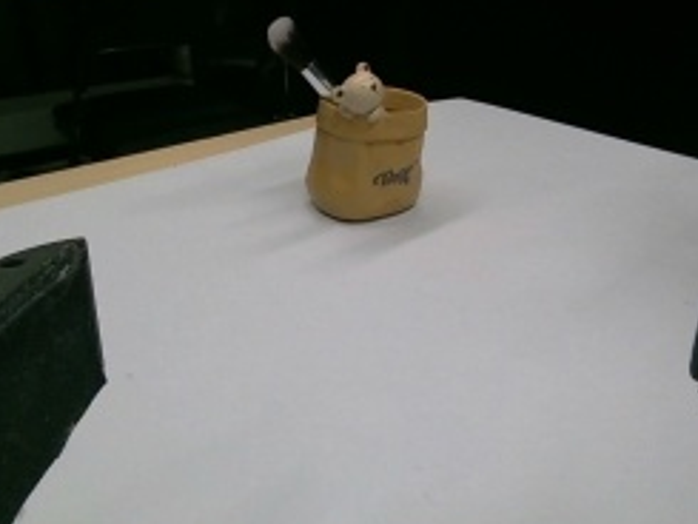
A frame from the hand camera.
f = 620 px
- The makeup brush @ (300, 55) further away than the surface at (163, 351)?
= yes
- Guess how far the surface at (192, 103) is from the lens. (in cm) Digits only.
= 145.4
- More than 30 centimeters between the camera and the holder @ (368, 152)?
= yes
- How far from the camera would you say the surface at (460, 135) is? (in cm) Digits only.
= 63.0
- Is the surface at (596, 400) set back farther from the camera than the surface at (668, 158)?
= no
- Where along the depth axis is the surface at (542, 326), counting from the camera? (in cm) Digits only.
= 33.6
